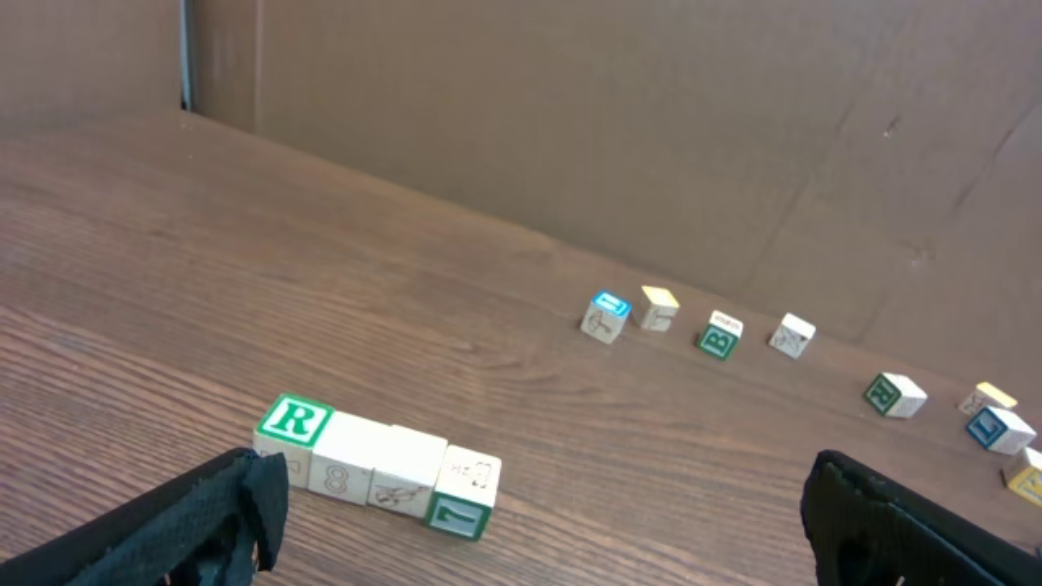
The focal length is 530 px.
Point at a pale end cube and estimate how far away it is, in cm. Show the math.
Location: (407, 469)
Edges: (394, 509), (418, 431)
Span in pixels = sqrt((418 - 394)^2 + (509 - 431)^2) = 82 px
Physical span: about 3.9 cm
Distance = focal length * physical span / span in pixels = 530 * 3.9 / 82 = 25.2 cm
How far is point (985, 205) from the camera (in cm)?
52.4
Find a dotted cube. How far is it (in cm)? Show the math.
Location: (896, 396)
Edges: (879, 411), (911, 379)
Span in pixels = sqrt((911 - 879)^2 + (411 - 379)^2) = 45 px
Physical span: about 4.2 cm
Distance = focal length * physical span / span in pixels = 530 * 4.2 / 45 = 49.5 cm
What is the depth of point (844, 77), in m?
0.50
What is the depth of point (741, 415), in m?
0.42
